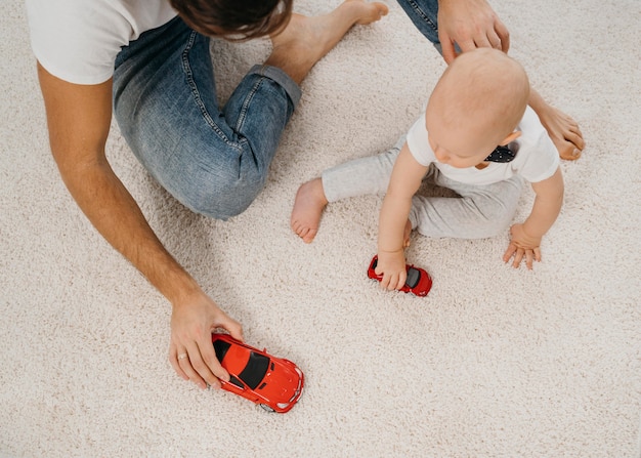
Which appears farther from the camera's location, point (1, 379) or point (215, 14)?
point (1, 379)

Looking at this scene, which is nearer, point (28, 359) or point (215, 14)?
point (215, 14)

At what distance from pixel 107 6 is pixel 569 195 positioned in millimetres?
906

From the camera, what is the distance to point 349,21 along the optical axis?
1.30 meters

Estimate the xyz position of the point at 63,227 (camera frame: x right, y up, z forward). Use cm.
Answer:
(-52, 0, 121)

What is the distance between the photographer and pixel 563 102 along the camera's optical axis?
1265mm

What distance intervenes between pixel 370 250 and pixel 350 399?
0.94ft

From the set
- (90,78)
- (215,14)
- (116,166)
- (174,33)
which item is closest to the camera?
(215,14)

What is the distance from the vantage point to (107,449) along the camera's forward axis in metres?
1.08

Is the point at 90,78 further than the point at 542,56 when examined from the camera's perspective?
No

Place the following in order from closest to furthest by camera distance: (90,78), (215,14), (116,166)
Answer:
1. (215,14)
2. (90,78)
3. (116,166)

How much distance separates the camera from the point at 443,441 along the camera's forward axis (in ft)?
3.49

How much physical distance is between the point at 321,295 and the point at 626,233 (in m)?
0.61

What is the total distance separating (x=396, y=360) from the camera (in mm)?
1111

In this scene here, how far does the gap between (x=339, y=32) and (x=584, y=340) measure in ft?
2.61

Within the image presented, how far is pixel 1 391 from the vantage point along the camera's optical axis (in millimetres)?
1120

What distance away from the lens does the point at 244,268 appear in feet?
3.88

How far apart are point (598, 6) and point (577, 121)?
0.98ft

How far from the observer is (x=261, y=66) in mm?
1180

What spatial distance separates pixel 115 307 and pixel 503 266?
29.8 inches

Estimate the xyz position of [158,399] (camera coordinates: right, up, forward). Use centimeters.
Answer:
(-30, -31, 110)

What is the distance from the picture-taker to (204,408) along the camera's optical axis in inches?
43.1

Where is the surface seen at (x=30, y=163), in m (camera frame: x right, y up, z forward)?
(-0.61, 0.14, 1.26)
